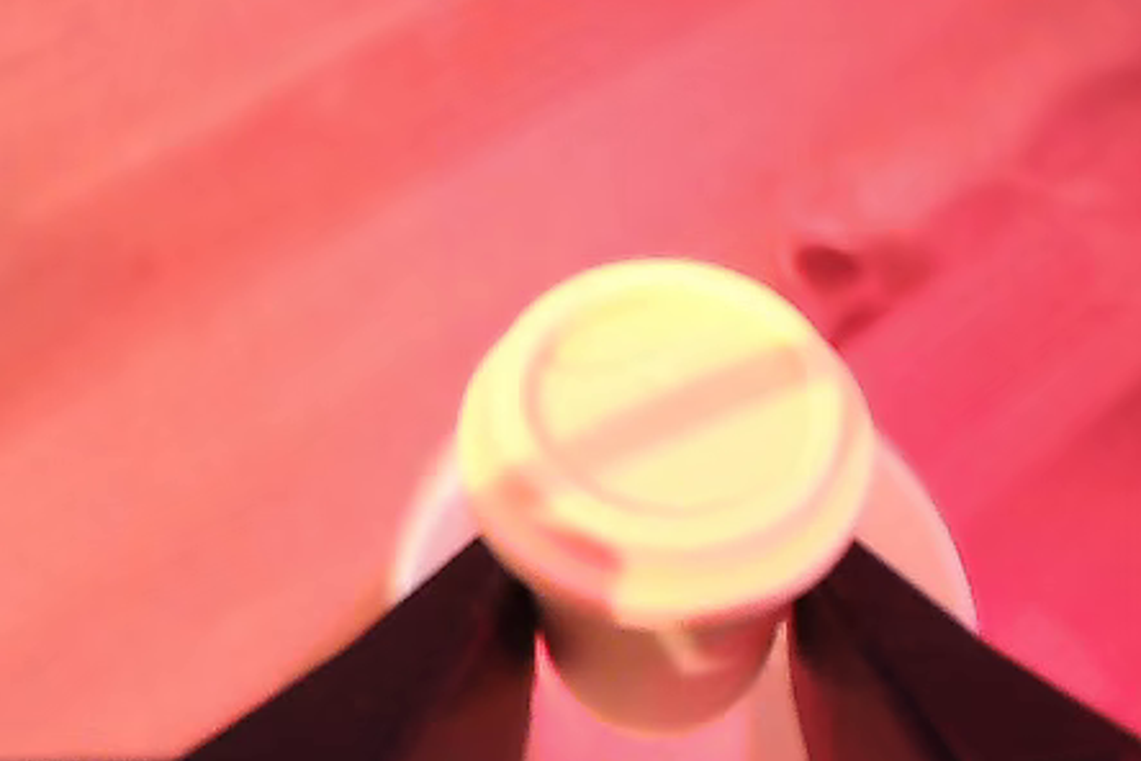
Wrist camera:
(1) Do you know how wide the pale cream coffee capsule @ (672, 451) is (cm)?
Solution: ~3.3cm
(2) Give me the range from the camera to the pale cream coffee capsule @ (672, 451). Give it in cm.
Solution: ~9.6cm
